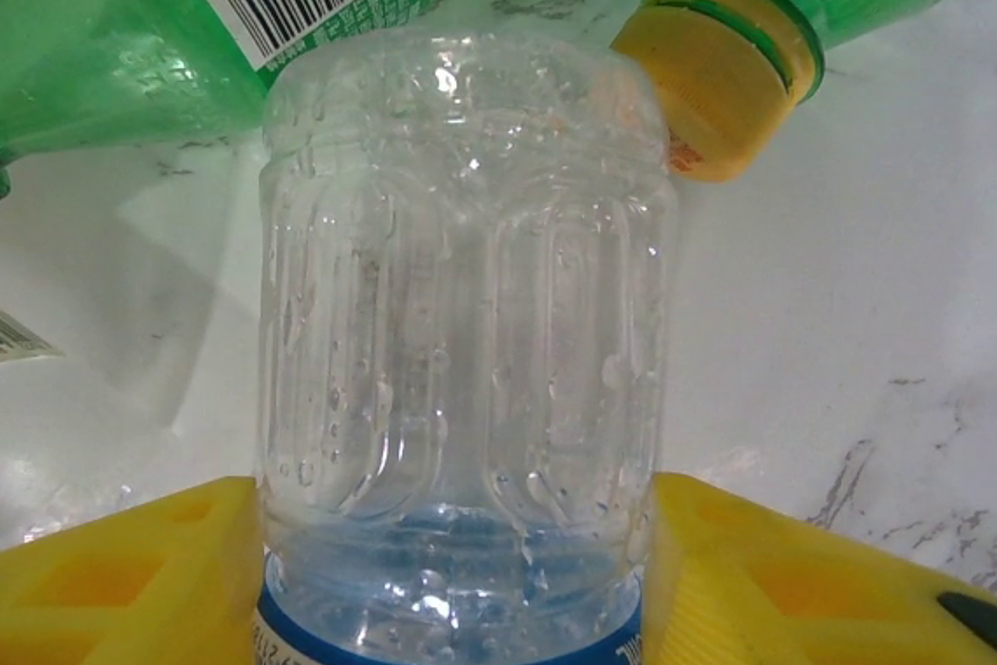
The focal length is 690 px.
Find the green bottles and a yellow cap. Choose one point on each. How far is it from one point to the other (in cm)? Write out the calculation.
Green bottles: pixel (42, 27), depth: about 8.5 cm
Yellow cap: pixel (716, 79), depth: about 10.3 cm
Gap in the image plane: about 9.1 cm
Depth gap = 10.3 - 8.5 = 1.8 cm
Straight-line distance = sqrt(gap in the image plane^2 + depth gap^2) = sqrt(9.1^2 + 1.8^2) = 9.3 cm
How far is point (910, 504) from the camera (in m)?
0.145
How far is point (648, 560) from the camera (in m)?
0.091
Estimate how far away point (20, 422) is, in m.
0.129
